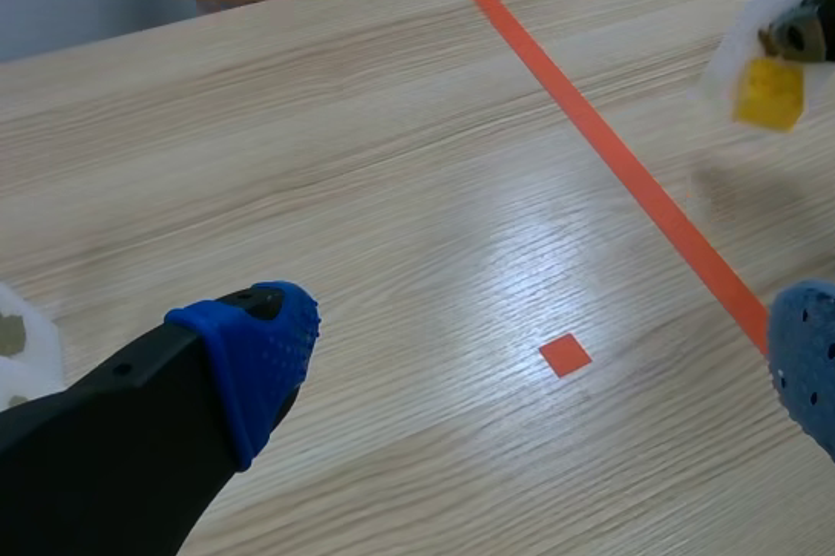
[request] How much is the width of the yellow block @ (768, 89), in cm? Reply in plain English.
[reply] Best guess: 3.5 cm.
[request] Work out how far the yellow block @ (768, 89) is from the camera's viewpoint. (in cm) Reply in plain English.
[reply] It's roughly 33.0 cm from the lens.
